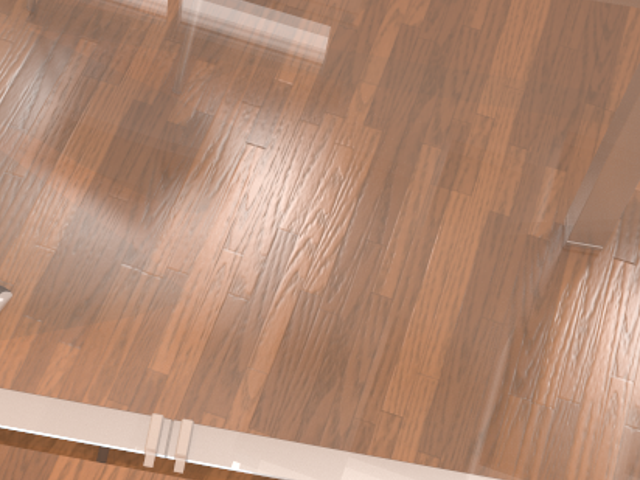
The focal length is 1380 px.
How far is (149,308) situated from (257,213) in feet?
0.73

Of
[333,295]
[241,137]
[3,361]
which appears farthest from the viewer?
[241,137]

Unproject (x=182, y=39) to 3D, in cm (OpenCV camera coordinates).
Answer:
(-21, -31, 213)

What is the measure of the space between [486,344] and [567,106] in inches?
18.3

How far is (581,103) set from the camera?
2.16 m

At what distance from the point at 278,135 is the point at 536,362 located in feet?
1.64

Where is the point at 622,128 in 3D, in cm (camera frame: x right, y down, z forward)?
(45, -17, 214)

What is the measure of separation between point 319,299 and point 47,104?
51 centimetres

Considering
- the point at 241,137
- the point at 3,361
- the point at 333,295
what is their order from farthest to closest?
the point at 241,137, the point at 333,295, the point at 3,361

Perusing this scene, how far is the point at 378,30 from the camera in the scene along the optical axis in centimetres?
219

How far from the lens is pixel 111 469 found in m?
2.50

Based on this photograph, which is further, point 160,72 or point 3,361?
point 160,72

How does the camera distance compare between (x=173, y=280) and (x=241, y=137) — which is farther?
(x=241, y=137)

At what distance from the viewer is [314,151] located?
203 cm

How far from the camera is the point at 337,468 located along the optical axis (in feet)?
5.69

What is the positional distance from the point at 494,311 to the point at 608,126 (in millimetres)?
402

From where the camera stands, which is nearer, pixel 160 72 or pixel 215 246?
pixel 215 246

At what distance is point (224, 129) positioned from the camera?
2034 millimetres

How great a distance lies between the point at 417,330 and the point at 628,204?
0.40 metres

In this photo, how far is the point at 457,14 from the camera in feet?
7.34

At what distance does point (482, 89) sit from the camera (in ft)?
7.05

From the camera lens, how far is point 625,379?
1.87 m

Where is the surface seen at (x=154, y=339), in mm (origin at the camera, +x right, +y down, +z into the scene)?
(-218, 131, 1804)
